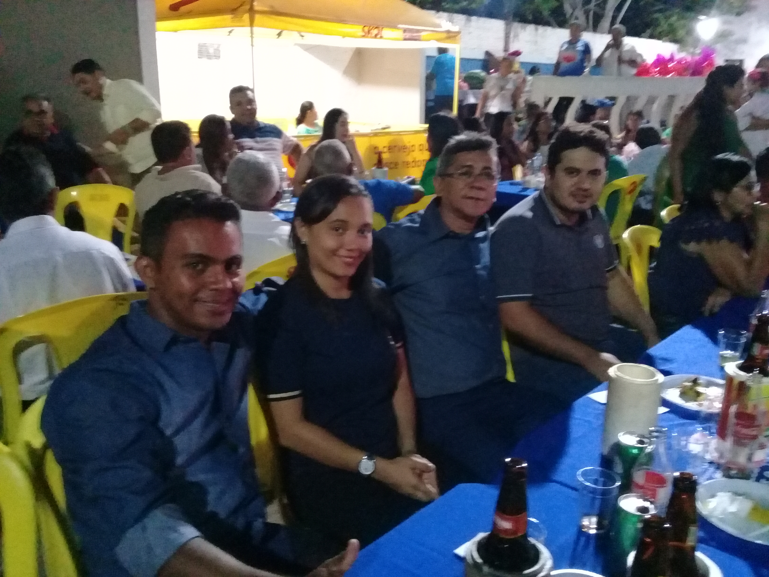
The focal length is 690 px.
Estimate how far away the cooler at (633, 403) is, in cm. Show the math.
Endpoints: (614, 364), (607, 454)
Physical size ~ 17.1 cm
Size in the image = sqrt((614 - 607)**2 + (454 - 364)**2) = 90 px
Depth = focal length * physical size / size in the image = 690 * 17.1 / 90 = 131.1 cm
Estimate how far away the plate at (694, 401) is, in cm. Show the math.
Endpoints: (660, 395), (723, 395)
Physical size ~ 14.6 cm
Size in the image = 723 - 660 = 63 px
Depth = focal length * physical size / size in the image = 690 * 14.6 / 63 = 159.9 cm
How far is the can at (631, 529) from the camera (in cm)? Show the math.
Endpoints: (637, 493), (624, 575)
Physical size ~ 11.9 cm
Size in the image = sqrt((637 - 624)**2 + (575 - 493)**2) = 83 px
Depth = focal length * physical size / size in the image = 690 * 11.9 / 83 = 98.9 cm
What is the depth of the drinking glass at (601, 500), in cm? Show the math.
Endpoints: (597, 467), (601, 533)
Physical size ~ 10.7 cm
Size in the image = sqrt((601 - 597)**2 + (533 - 467)**2) = 66 px
Depth = focal length * physical size / size in the image = 690 * 10.7 / 66 = 111.9 cm
